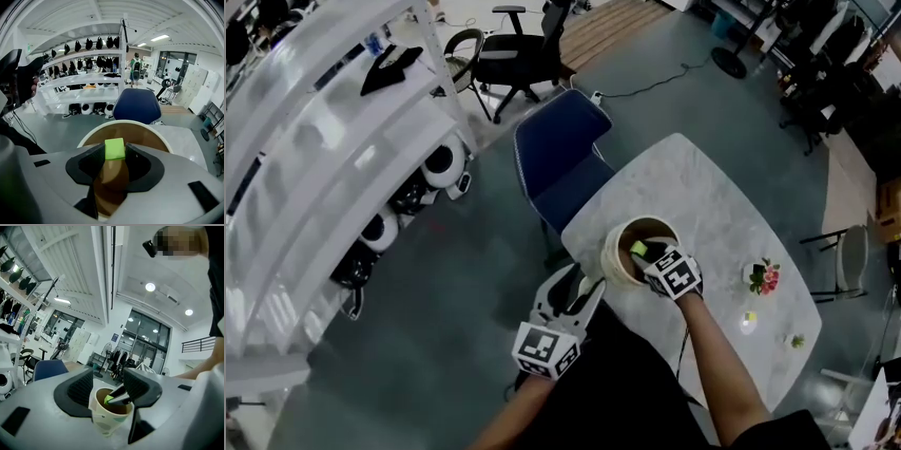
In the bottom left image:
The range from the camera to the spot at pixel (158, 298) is three hundred thirty-five centimetres.
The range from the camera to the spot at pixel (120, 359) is three hundred thirty centimetres.
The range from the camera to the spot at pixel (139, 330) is four hundred twenty-six centimetres.
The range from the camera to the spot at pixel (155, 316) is four hundred fifteen centimetres.
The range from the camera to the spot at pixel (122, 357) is three hundred forty-five centimetres.
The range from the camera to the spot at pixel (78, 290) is one hundred ninety-eight centimetres.
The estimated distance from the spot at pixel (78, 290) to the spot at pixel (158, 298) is four hundred fifty-two centimetres.
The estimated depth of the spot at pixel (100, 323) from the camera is three hundred eighty-seven centimetres.
